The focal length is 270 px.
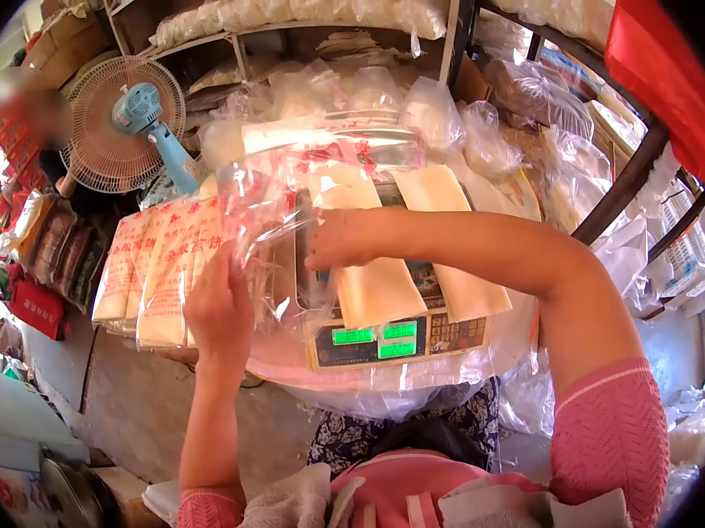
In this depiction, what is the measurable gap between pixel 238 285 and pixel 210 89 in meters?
1.115

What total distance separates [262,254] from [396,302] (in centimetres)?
24.6

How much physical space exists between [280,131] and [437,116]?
405mm

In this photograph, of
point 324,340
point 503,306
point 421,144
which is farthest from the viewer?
point 421,144

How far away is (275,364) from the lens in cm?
45.0

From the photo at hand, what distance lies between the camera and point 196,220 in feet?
1.500

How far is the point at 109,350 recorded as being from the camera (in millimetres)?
908

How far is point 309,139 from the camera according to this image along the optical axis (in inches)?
24.51

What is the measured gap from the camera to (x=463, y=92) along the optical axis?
909 mm

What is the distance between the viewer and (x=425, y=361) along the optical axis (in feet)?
1.485

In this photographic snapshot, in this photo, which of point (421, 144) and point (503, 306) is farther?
point (421, 144)

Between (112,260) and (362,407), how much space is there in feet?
2.037

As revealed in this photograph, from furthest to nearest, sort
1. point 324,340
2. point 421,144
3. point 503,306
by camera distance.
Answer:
1. point 421,144
2. point 324,340
3. point 503,306

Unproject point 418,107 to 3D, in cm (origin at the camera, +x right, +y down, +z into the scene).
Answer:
(18.3, -42.9, 64.2)

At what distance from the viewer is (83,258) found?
949 mm

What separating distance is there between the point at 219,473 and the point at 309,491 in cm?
11.2

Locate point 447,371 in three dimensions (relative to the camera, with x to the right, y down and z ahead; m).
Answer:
(0.174, 0.193, 0.445)

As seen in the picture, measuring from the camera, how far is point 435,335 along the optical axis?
42.6 cm

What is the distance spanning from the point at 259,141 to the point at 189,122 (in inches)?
17.31

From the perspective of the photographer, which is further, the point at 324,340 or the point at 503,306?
the point at 324,340

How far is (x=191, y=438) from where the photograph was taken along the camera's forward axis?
0.721 feet

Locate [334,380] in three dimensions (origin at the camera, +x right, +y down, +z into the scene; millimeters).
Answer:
(-31, 207, 449)
